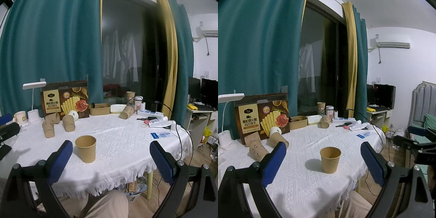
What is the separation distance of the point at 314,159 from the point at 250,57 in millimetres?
671

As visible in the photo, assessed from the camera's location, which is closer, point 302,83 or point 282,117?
point 282,117

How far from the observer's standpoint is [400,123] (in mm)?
1812

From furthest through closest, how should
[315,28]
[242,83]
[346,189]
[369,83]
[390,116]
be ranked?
[369,83], [390,116], [315,28], [242,83], [346,189]

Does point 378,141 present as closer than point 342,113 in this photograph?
Yes

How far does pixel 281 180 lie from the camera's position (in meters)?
0.25

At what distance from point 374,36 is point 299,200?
2.86 metres

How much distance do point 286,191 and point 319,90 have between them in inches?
56.46

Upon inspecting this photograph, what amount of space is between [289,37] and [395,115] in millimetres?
2260

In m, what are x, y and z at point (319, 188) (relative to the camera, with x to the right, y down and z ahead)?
(-0.019, 0.236, 0.240)

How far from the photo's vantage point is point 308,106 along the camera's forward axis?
5.440 ft

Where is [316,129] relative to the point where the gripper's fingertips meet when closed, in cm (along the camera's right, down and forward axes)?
(-6.7, 9.8, 56.7)

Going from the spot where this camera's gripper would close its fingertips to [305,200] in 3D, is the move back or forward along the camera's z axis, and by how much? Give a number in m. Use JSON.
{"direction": "forward", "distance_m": 0.061}

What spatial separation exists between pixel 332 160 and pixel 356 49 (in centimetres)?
132.1

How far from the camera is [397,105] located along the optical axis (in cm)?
181.6

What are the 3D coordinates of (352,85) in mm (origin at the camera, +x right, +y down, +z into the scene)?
(315, -285, 1224)

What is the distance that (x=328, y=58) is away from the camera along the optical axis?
1.39 metres

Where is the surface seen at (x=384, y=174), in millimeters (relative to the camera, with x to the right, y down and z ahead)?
(49, 54, 64)

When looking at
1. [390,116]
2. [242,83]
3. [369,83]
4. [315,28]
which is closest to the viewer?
[242,83]

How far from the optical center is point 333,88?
141.2 centimetres

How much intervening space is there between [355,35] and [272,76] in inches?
45.58

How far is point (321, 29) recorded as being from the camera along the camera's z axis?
4.359 ft

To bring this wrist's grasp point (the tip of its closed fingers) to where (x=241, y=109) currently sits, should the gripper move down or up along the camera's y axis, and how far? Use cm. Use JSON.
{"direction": "up", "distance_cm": 4.7}

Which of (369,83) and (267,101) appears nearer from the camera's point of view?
(267,101)

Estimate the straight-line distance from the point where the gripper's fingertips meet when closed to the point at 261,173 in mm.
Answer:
85

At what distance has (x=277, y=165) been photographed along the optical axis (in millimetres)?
89

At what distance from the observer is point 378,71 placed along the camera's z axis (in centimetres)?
199.6
